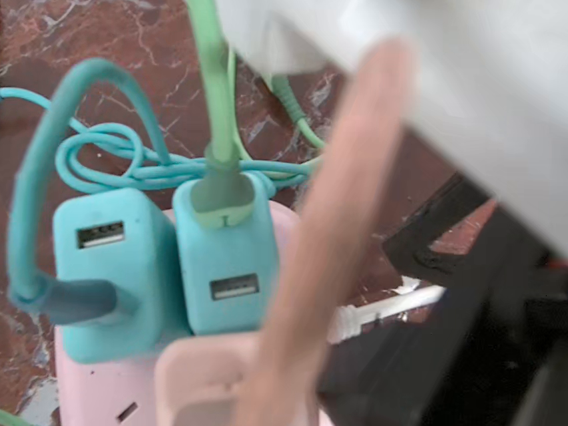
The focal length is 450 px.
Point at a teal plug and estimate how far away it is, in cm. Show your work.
Location: (226, 256)
Edges: (180, 261), (276, 248)
Span in the image = √((276 − 180)² + (261 − 248)²) = 97 px
Real span ≈ 2.5 cm
Distance = focal length × real span / span in the image = 450 × 2.5 / 97 = 11.6 cm
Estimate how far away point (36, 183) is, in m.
0.068
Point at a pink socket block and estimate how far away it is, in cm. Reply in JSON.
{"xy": [106, 392], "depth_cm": 15.1}
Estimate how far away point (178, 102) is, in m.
0.209
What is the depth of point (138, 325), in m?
0.110
